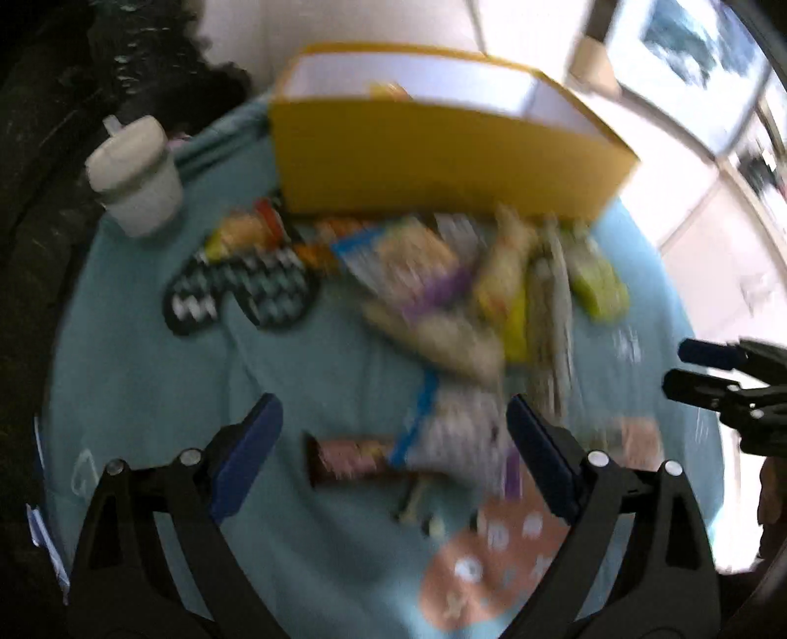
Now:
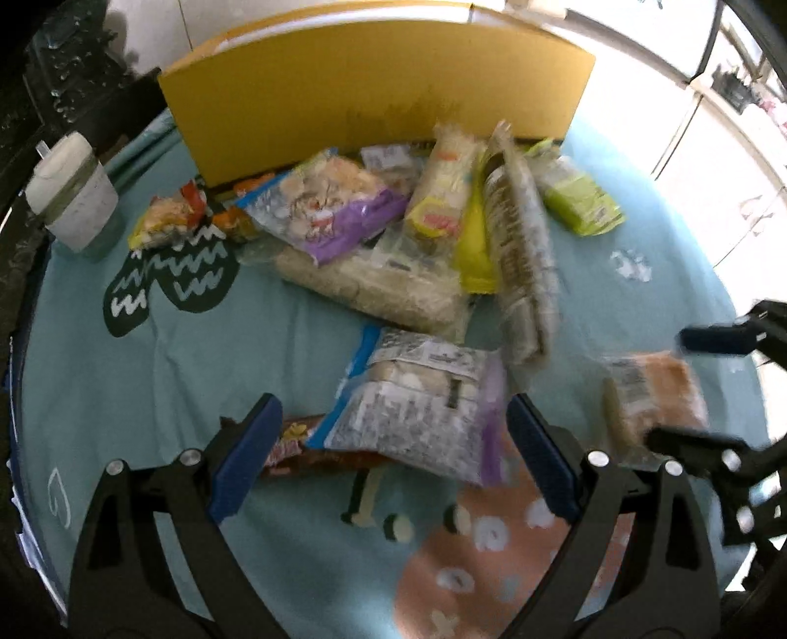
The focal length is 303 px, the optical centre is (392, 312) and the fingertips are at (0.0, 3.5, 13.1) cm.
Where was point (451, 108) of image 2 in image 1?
[512, 190]
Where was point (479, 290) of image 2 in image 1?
[514, 355]
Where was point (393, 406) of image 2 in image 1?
[455, 439]
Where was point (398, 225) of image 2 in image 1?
[464, 295]
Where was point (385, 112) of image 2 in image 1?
[461, 187]
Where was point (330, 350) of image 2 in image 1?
[399, 389]
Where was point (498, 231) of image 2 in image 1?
[536, 312]
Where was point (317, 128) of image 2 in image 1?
[402, 187]
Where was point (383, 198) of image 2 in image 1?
[458, 274]
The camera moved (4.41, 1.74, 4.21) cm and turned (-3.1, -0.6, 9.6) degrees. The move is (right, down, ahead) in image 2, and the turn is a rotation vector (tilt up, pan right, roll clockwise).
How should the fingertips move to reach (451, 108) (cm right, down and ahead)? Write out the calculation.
In image 1: (512, 190)
Lens distortion: too large to triangulate
Depth ≈ 18.4 cm
Right of the camera ≈ 4.4 cm
Down from the camera ≈ -15.1 cm
From the fingertips = (right, down, depth) − fingertips = (4.4, -15.1, 18.4) − (0.0, 3.5, 13.1) = (4.4, -18.6, 5.3) cm
Would the fingertips close on that exact spot? no
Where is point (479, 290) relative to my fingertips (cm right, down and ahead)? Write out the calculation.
In image 1: (514, 355)
Lens distortion: too large to triangulate
Depth ≈ 15.4 cm
Right of the camera ≈ 4.6 cm
Down from the camera ≈ -1.1 cm
From the fingertips = (right, down, depth) − fingertips = (4.6, -1.1, 15.4) − (0.0, 3.5, 13.1) = (4.6, -4.6, 2.3) cm
Would the fingertips close on that exact spot? no
